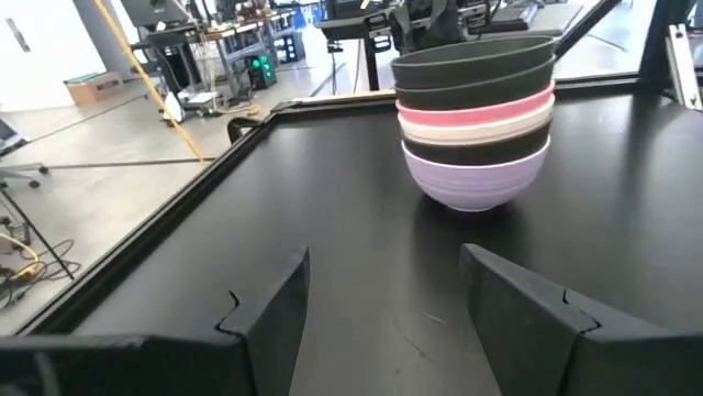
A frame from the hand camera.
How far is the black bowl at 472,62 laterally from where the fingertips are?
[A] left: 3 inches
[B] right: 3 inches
[B]
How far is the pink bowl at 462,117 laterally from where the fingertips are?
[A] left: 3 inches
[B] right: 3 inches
[B]
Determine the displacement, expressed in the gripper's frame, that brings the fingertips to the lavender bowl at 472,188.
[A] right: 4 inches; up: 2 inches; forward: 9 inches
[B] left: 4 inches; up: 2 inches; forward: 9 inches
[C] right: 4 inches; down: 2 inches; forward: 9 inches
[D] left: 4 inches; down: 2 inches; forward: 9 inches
[C]
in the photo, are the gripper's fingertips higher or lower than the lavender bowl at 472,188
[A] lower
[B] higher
[A]
